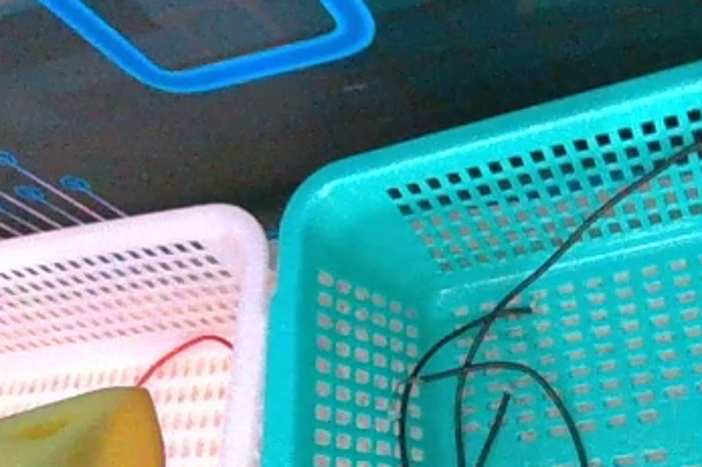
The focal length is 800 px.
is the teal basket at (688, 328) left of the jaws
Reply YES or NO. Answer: NO.
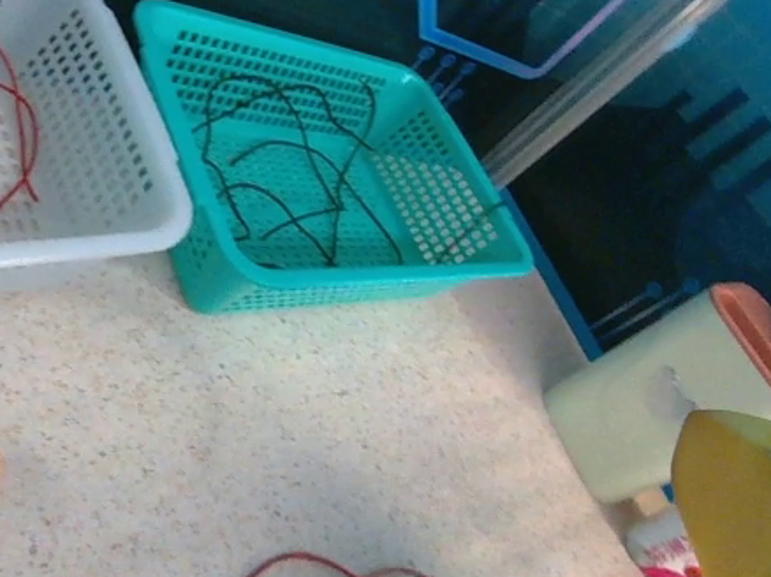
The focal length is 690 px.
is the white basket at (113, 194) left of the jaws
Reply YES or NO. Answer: YES.
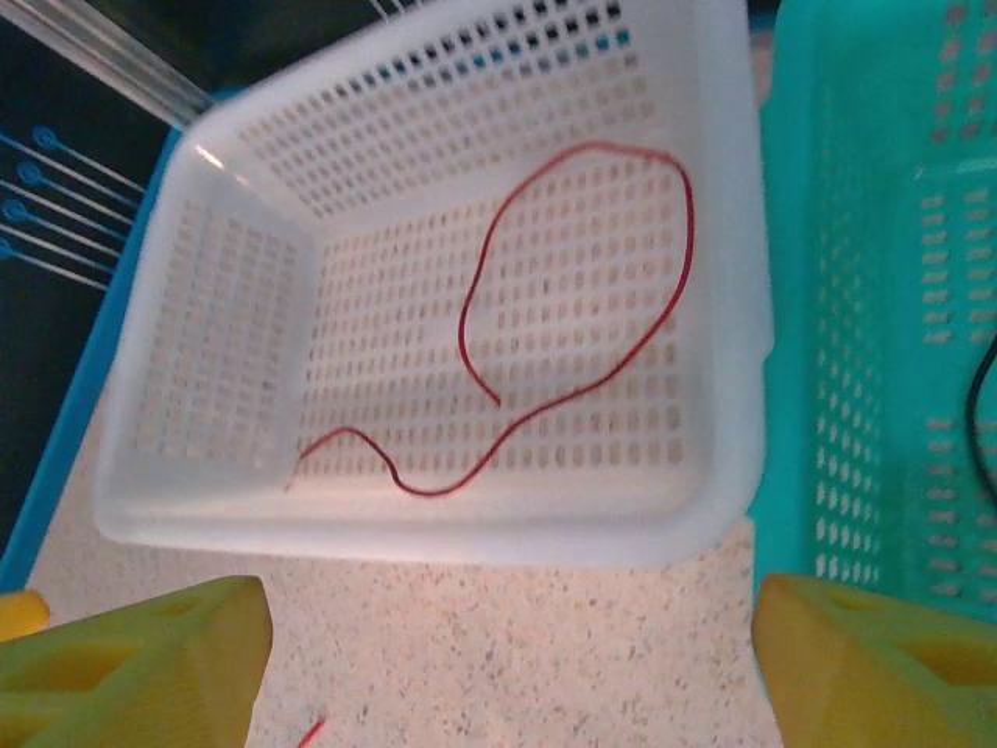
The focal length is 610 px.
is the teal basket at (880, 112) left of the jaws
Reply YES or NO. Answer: NO.
